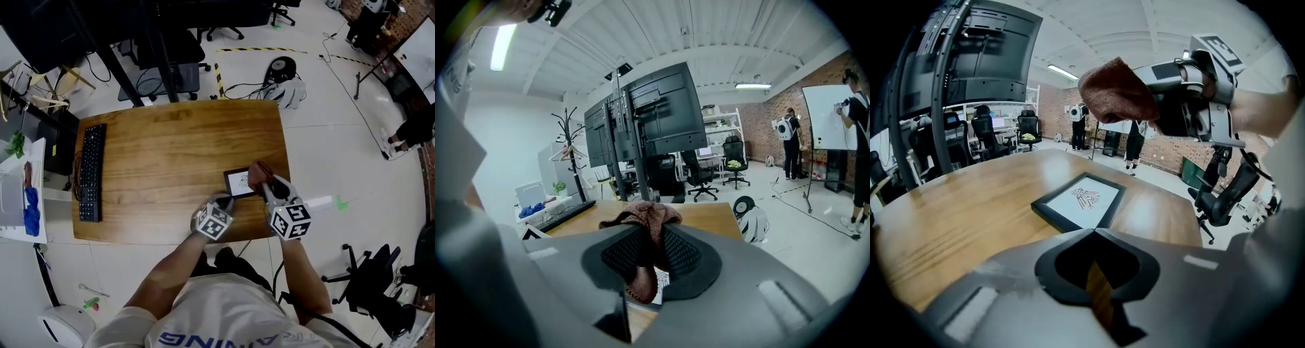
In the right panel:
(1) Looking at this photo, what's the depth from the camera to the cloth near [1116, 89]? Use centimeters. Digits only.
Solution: 8.6
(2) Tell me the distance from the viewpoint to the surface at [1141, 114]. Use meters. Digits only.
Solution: 0.098
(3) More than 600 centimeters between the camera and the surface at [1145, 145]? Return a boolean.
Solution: false
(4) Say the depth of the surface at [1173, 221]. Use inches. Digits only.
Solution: 6.1
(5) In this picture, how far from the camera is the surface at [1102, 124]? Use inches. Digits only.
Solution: 81.5
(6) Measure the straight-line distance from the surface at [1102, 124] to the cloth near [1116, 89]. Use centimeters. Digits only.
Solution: 226.1
